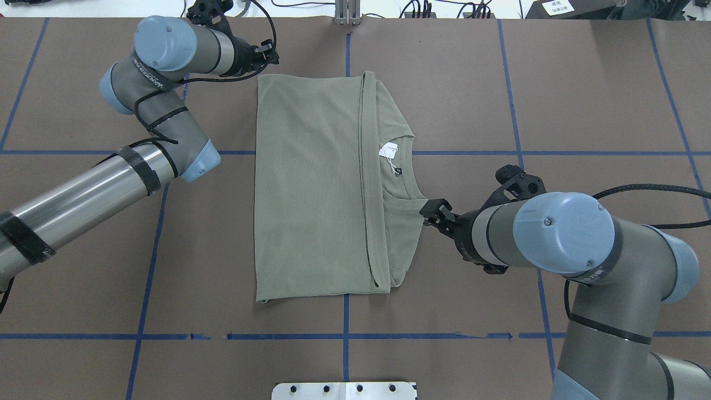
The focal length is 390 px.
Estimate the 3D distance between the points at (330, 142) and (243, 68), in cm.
25.5
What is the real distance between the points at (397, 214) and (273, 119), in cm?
36.4
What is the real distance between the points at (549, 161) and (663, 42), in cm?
51.0
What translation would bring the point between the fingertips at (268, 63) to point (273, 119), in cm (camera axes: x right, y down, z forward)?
0.3, 11.7, 4.4
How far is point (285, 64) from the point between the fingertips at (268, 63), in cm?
12.7
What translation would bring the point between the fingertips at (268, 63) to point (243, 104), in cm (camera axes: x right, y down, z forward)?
-7.8, 7.3, 7.6
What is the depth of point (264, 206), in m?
0.838
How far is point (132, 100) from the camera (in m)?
0.617
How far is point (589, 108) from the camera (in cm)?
94.4
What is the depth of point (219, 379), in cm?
72.9
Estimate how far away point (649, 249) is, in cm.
38.6
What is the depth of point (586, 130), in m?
0.930
